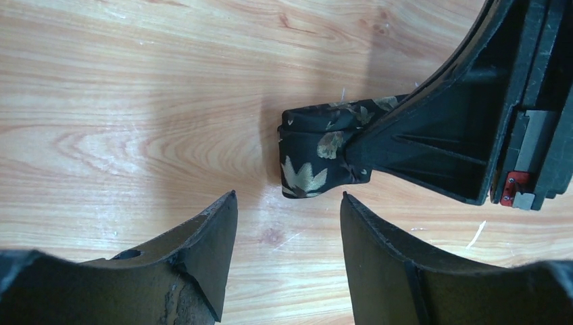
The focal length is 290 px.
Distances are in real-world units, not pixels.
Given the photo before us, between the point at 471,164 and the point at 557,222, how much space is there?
290mm

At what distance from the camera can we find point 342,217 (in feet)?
0.463

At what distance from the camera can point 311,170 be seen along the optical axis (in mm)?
171

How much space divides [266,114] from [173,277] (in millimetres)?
137

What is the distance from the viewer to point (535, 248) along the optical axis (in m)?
0.321

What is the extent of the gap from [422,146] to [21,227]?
0.699 ft

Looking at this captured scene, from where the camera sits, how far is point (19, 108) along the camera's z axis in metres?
0.143

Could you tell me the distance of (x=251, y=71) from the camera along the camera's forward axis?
182mm

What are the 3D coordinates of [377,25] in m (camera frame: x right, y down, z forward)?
(0.062, -0.101, 0.211)

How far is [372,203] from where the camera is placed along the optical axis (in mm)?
230

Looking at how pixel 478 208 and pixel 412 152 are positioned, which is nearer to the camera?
pixel 412 152

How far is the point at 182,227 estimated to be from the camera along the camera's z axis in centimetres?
9.8

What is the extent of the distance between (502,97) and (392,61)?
11.3 centimetres

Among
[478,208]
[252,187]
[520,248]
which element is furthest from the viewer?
[520,248]

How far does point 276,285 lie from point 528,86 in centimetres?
18.2

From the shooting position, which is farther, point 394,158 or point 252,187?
point 252,187

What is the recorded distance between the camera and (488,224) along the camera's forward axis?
11.27 inches

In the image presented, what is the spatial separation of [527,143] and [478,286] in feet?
0.345

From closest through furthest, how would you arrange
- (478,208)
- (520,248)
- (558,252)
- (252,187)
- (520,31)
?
(520,31), (252,187), (478,208), (520,248), (558,252)

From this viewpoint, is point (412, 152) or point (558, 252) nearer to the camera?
point (412, 152)

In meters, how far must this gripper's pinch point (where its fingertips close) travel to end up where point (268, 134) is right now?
0.058

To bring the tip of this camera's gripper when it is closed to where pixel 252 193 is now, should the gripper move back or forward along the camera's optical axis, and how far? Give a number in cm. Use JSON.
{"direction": "forward", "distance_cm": 4.3}

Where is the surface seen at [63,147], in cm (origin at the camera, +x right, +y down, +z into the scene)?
(-12.0, -0.9, 15.1)

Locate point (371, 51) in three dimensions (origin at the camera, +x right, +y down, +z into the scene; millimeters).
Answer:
(58, -83, 212)

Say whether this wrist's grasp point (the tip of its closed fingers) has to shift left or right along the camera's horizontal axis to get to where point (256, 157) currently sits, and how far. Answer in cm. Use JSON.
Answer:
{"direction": "left", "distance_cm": 2.2}

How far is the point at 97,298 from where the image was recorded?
0.045 m

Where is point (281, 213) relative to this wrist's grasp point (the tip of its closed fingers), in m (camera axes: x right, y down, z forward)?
(-0.006, 0.016, 0.053)
